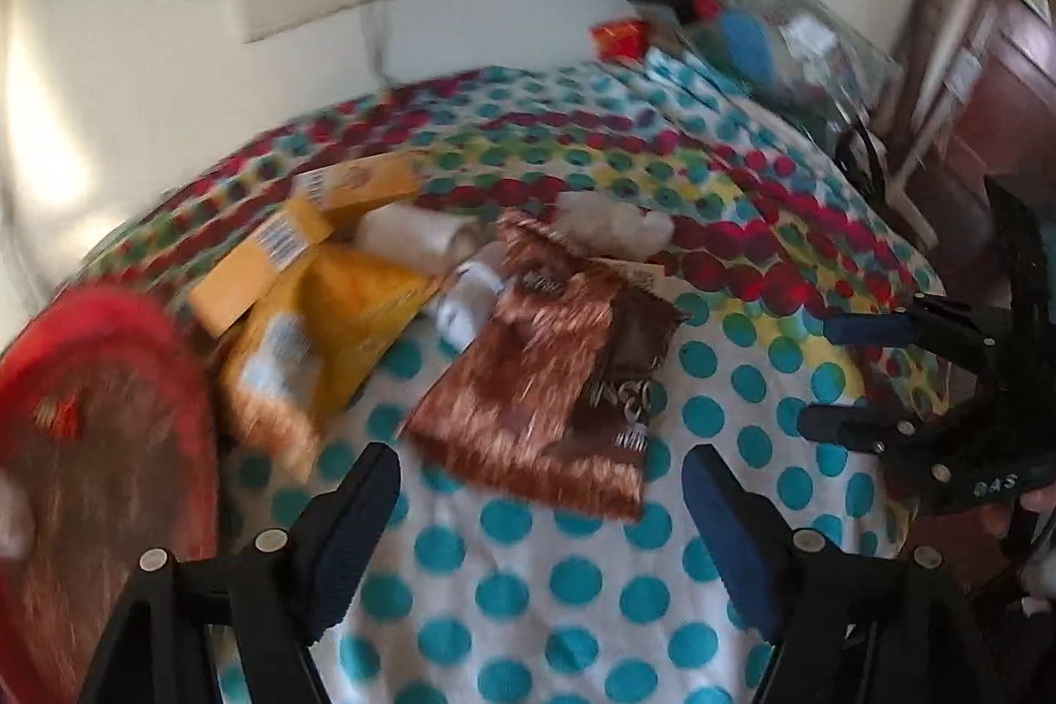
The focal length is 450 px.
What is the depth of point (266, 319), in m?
0.173
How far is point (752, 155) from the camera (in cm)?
36.1
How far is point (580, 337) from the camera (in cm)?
18.0
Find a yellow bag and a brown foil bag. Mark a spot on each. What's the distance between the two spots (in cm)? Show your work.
Yellow bag: pixel (319, 345), depth ≈ 18.0 cm
Brown foil bag: pixel (547, 373), depth ≈ 17.2 cm
Offset across the image ≈ 9.9 cm
Depth offset = 18.0 - 17.2 = 0.8 cm
Distance = sqrt(offset across the image^2 + depth offset^2) = sqrt(9.9^2 + 0.8^2) = 9.9 cm
